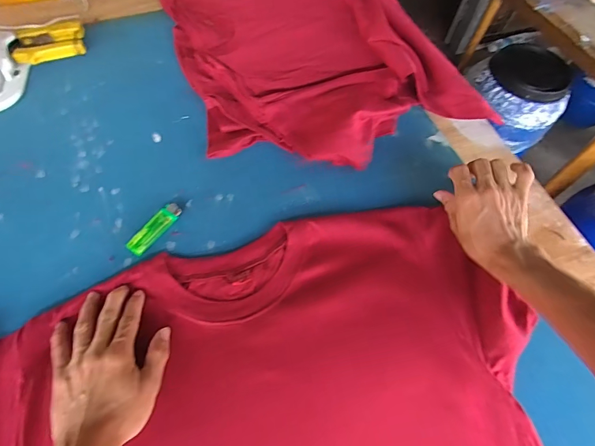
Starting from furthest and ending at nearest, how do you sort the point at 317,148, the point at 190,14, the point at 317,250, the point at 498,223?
the point at 190,14, the point at 317,148, the point at 317,250, the point at 498,223

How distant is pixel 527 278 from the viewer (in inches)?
14.80

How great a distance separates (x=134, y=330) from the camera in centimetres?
40.3

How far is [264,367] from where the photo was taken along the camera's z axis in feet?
1.357

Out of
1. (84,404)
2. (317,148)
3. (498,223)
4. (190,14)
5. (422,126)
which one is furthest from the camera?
(190,14)

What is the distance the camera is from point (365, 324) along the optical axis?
0.427m

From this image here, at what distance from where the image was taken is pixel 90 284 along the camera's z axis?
17.59 inches

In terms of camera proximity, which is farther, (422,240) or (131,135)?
(131,135)

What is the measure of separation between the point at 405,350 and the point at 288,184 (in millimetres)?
261

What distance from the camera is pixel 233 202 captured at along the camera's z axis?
504mm

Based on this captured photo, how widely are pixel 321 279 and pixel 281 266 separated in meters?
0.053

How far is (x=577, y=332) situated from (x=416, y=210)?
0.722 feet

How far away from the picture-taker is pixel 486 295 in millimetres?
439

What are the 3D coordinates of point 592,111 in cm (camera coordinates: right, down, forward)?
(124.6, -47.3, 148.6)

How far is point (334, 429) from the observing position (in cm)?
39.0

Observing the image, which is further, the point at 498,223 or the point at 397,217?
the point at 397,217

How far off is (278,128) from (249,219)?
14.8 centimetres

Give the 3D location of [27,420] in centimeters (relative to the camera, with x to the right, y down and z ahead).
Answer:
(-26.7, 19.5, 37.6)

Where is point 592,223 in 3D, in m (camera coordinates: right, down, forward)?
(0.838, -0.001, 1.018)

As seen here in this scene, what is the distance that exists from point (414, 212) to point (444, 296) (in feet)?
0.386

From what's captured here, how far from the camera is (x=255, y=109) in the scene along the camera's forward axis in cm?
54.2

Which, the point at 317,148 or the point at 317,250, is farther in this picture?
the point at 317,148

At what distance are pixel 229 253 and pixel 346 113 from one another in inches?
9.99
